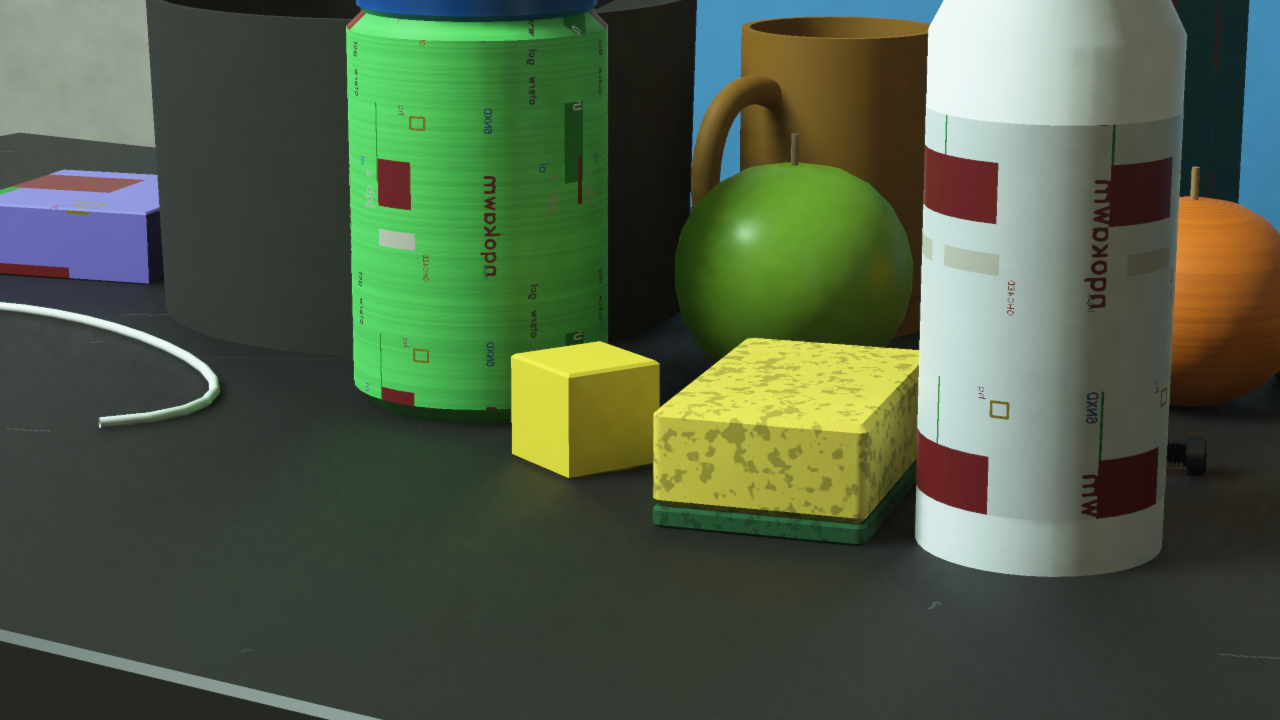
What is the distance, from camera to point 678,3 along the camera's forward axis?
963 millimetres

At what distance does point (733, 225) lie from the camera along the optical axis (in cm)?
86.5

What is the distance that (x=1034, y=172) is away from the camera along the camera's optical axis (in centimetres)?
67.7

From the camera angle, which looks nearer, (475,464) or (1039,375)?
(1039,375)

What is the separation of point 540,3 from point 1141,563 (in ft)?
0.825

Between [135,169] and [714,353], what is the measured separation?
50.6 cm

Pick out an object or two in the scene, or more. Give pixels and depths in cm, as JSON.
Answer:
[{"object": "box", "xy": [83, 227], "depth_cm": 104.9}]

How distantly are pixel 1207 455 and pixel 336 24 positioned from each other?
0.316 metres

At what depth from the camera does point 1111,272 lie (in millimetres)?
684

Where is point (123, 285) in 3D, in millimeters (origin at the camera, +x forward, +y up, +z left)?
(1046, 28, 197)

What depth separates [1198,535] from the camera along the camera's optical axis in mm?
735

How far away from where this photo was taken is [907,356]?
79.3cm

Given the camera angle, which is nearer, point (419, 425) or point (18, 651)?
point (18, 651)

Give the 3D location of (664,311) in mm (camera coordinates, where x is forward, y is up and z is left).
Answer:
(986, 17, -9)

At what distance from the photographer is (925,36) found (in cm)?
94.8

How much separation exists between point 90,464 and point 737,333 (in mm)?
206

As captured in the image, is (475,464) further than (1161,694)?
Yes

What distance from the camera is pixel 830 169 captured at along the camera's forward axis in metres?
0.885
